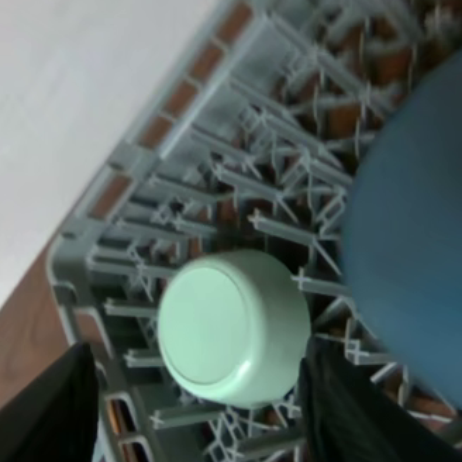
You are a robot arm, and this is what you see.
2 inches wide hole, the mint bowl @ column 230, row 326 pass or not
no
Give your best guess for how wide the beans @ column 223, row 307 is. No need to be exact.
I don't see any beans in this image.
